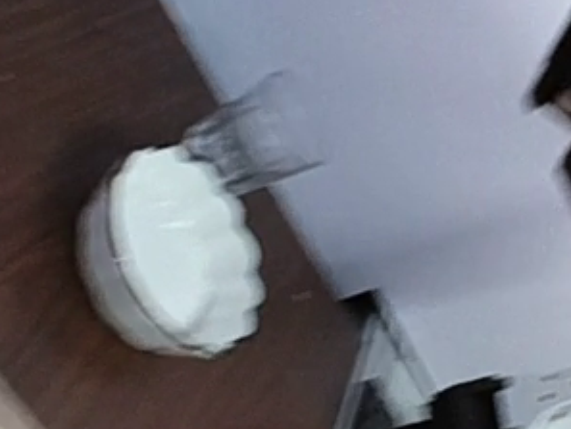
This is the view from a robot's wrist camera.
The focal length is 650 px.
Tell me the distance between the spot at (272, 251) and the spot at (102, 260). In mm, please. 232
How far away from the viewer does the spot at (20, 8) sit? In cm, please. 39.0
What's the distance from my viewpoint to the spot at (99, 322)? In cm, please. 36.1
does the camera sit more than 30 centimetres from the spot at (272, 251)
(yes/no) yes
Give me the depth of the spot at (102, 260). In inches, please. 13.9
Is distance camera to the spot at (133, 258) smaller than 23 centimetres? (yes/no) no
